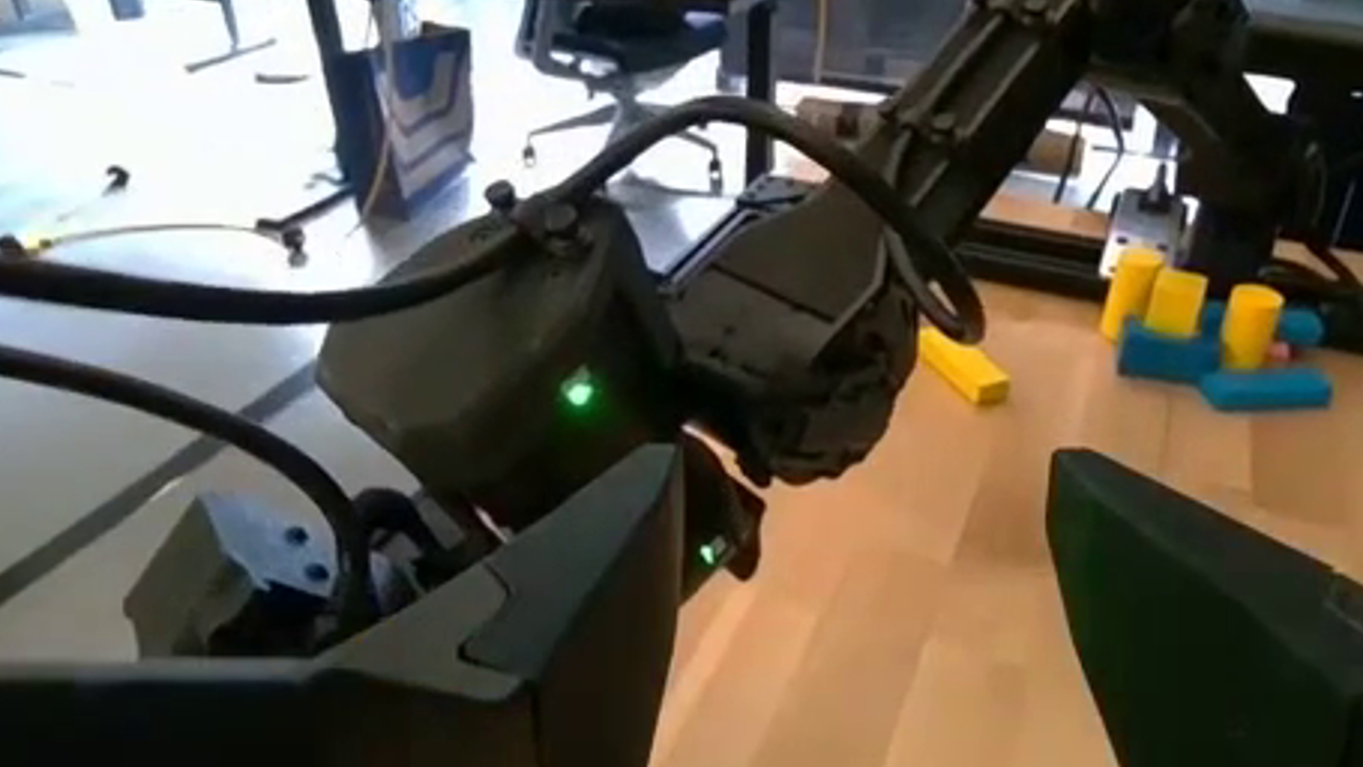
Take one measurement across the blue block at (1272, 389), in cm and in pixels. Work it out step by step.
Actual size ≈ 7.6 cm
Edges: (1203, 393), (1328, 386)
Size in pixels = √((1328 - 1203)² + (393 - 386)²) = 125 px
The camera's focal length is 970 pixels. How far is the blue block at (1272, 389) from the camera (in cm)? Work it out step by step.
Depth = focal length · actual size / size in pixels = 970 · 7.6 / 125 = 59.0 cm
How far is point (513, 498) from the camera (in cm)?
22.3
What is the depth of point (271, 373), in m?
2.12
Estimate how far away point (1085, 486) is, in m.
0.10
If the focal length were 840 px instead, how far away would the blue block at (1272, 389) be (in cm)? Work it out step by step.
Depth = focal length · actual size / size in pixels = 840 · 7.6 / 125 = 51.1 cm
